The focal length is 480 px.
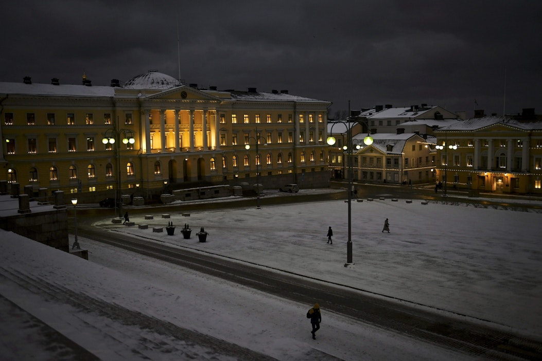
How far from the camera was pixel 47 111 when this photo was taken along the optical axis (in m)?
60.2

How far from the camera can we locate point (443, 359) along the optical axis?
17.5 metres

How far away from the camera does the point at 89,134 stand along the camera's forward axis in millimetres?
64000

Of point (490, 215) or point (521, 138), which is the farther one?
point (521, 138)

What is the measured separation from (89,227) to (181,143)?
95.7 feet

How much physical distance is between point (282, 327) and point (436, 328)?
663 centimetres

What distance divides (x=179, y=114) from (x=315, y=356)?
60.5 meters

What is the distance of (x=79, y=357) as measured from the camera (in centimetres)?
1343

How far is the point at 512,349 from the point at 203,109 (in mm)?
60585

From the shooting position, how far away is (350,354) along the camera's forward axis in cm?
1778

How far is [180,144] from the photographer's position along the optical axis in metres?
72.8

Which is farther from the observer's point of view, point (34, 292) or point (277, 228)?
point (277, 228)

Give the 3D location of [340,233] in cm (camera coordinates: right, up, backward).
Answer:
(607, -465, -4175)

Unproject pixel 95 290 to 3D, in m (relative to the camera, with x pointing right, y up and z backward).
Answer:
(-7.31, -4.60, -19.92)

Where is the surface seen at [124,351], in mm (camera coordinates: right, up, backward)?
(-4375, -5122, -14312)

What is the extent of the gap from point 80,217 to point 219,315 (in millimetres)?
38101

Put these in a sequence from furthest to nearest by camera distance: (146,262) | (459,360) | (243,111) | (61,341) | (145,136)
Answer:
(243,111)
(145,136)
(146,262)
(459,360)
(61,341)

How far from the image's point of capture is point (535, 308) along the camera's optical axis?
23094mm

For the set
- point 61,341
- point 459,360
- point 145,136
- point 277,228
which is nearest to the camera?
point 61,341

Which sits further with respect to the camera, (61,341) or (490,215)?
(490,215)

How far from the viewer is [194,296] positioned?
74.9 ft

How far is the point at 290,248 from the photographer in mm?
36156

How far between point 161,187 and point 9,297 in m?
51.8
